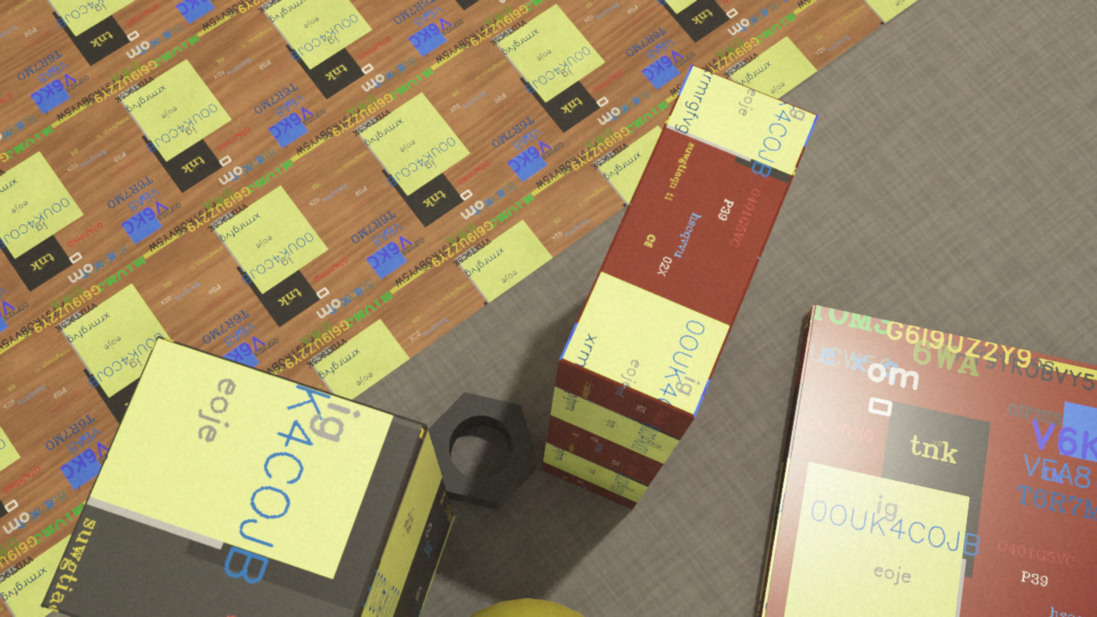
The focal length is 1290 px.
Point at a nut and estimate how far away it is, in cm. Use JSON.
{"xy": [498, 419], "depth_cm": 49.3}
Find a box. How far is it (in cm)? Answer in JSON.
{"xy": [672, 284], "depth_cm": 34.7}
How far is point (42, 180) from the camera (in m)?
1.283
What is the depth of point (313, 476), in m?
0.321
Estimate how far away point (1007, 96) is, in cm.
56.2
